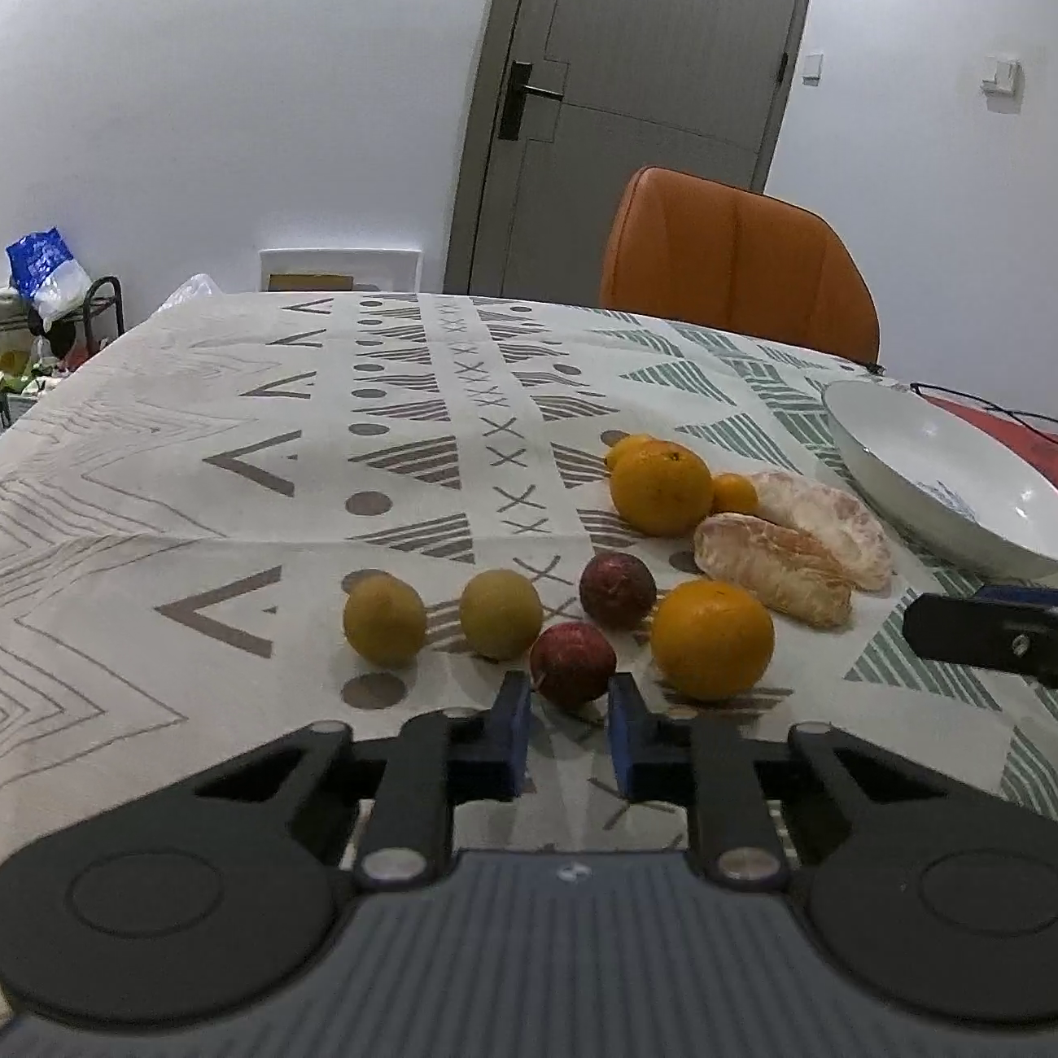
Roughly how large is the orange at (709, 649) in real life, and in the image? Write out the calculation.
Physical span: about 3.6 cm
Endpoints: (697, 699), (726, 583)
Span in pixels = sqrt((726 - 697)^2 + (699 - 583)^2) = 120 px
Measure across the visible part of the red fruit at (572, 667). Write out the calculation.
Physical span: about 2.3 cm
Endpoints: (552, 626), (590, 701)
Span in pixels = sqrt((590 - 552)^2 + (701 - 626)^2) = 84 px
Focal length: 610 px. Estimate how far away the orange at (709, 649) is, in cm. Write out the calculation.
Depth = focal length * physical span / span in pixels = 610 * 3.6 / 120 = 18.3 cm
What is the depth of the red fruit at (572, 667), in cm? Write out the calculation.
Depth = focal length * physical span / span in pixels = 610 * 2.3 / 84 = 16.7 cm
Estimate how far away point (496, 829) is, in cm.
13.7
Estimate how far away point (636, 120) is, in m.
1.382
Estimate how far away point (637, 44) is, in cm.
123.6
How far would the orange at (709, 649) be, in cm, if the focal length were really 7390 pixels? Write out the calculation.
Depth = focal length * physical span / span in pixels = 7390 * 3.6 / 120 = 221.7 cm
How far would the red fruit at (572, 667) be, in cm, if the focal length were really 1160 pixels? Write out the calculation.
Depth = focal length * physical span / span in pixels = 1160 * 2.3 / 84 = 31.8 cm
